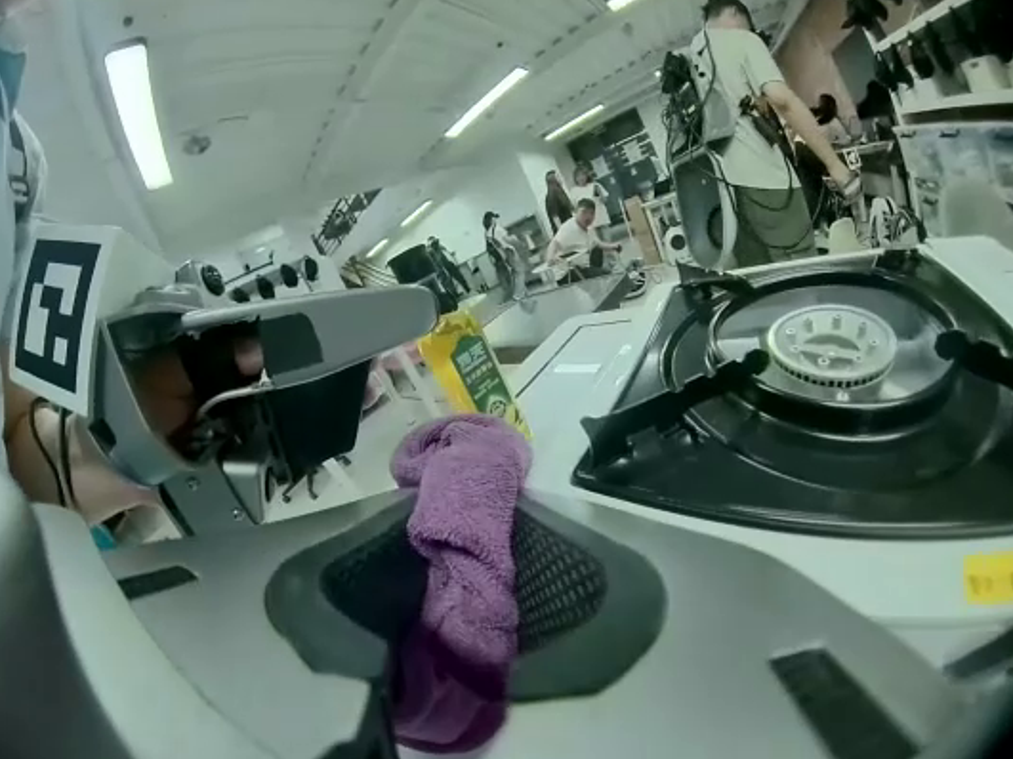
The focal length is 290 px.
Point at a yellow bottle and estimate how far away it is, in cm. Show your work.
Pixel: (456, 353)
Endpoints: (447, 395), (498, 370)
Span in the image = √((498 - 447)² + (395 - 370)²) = 57 px
Physical span ≈ 4.9 cm
Distance from the camera = focal length · physical span / span in the image = 290 · 4.9 / 57 = 24.9 cm
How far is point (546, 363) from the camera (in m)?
0.419
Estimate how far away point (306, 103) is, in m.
1.928
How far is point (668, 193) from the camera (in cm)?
296.0
